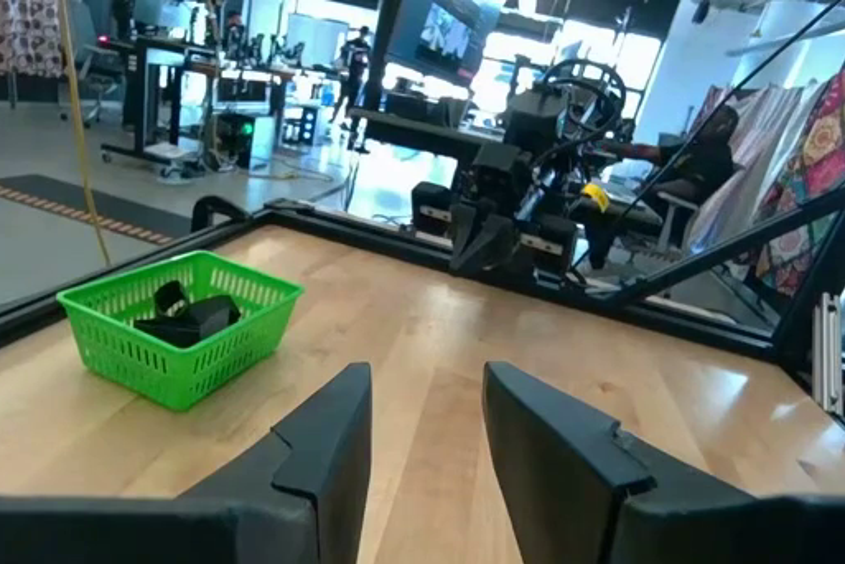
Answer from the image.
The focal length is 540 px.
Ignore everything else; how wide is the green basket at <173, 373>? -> It's about 168 mm across.
